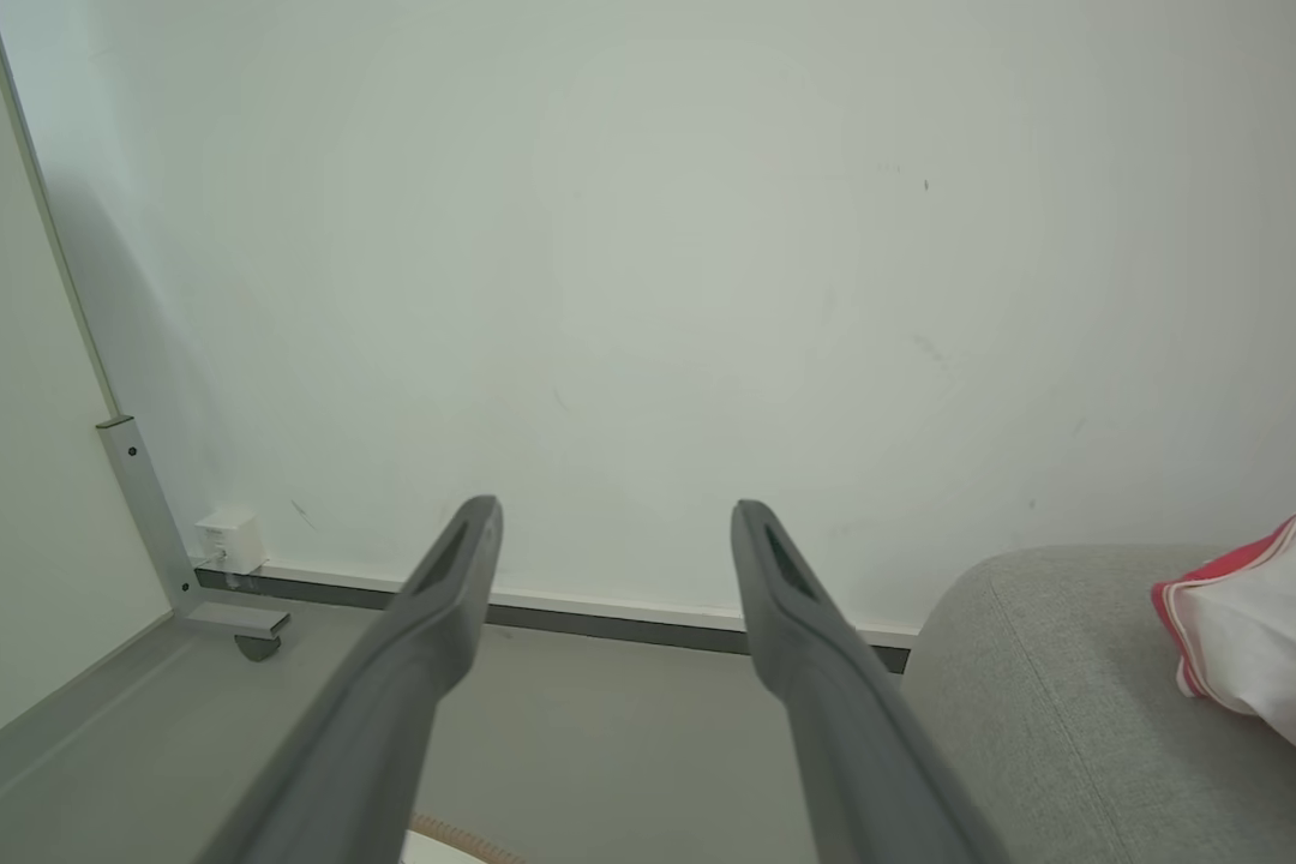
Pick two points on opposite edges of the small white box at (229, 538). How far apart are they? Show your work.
Physical size ≈ 10.7 cm
Endpoints: (222, 510), (239, 573)
Size in the image = √((239 - 222)² + (573 - 510)²) = 65 px
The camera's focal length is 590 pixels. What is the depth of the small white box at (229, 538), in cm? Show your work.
Distance = focal length × physical size / size in the image = 590 × 10.7 / 65 = 97.1 cm
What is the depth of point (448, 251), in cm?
70.5
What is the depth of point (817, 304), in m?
0.622
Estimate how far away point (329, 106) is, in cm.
66.8
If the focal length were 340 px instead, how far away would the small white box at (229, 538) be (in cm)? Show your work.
Distance = focal length × physical size / size in the image = 340 × 10.7 / 65 = 56.0 cm
